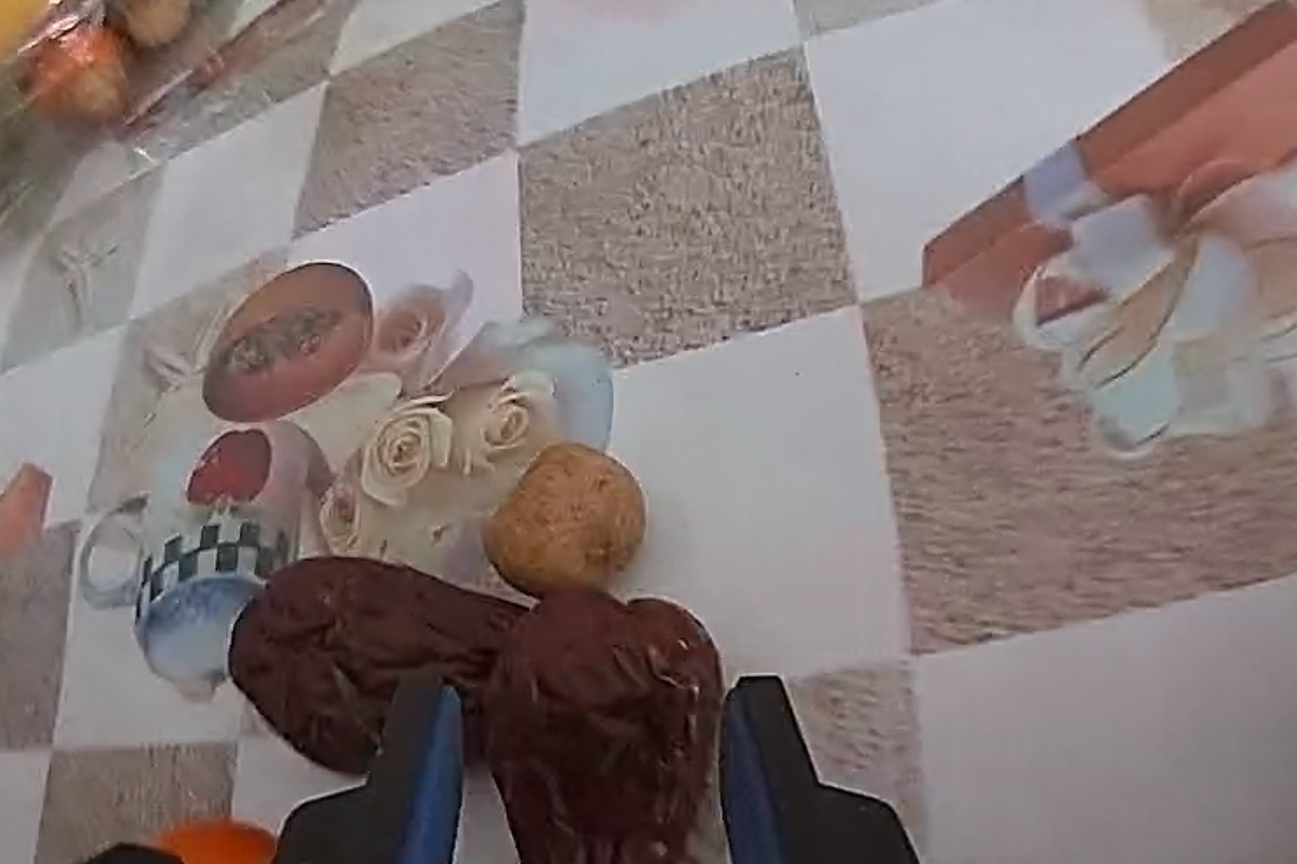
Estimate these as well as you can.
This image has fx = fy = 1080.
Vertically in the frame, which direction is the dark brown wrinkled fruit seen at (605, 782) from the small tan round fruit seen at (565, 523): down or up? -> Down.
Is the 2.1 in opening of the gripper wide enough for the small tan round fruit seen at (565, 523)? Return a boolean. -> True
